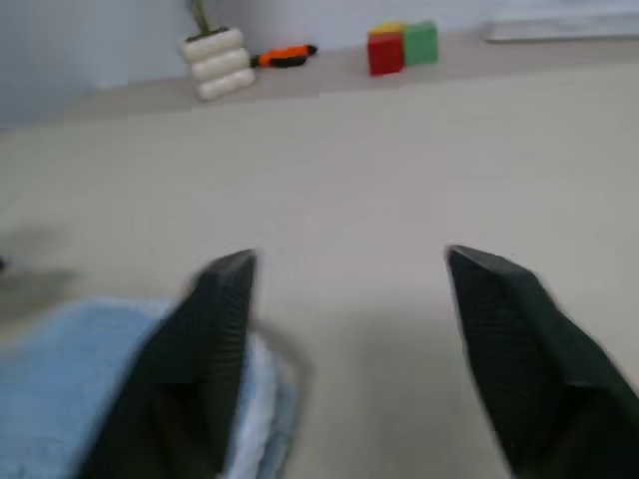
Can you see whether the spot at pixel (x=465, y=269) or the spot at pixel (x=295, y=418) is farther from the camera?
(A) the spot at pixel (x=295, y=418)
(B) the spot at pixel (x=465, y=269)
(A) the spot at pixel (x=295, y=418)
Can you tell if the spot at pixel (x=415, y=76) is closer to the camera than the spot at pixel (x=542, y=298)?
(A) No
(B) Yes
(A) No
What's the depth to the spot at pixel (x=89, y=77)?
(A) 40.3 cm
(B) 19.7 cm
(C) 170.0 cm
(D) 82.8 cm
(D) 82.8 cm
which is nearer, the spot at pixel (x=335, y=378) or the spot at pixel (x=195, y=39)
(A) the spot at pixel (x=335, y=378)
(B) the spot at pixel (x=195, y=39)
(A) the spot at pixel (x=335, y=378)
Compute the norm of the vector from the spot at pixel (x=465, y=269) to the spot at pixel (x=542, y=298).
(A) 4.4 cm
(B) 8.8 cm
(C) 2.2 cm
(C) 2.2 cm
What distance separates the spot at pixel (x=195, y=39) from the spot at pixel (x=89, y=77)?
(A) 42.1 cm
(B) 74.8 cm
(A) 42.1 cm
